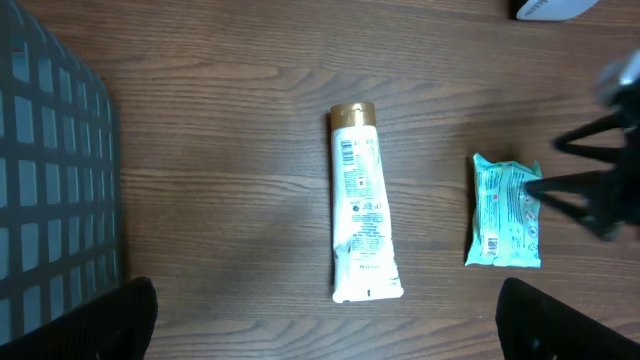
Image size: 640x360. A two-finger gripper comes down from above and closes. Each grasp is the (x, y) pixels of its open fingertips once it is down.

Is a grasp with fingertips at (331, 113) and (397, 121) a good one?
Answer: No

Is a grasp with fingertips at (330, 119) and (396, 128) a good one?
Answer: No

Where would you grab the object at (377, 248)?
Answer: [[323, 206], [389, 199]]

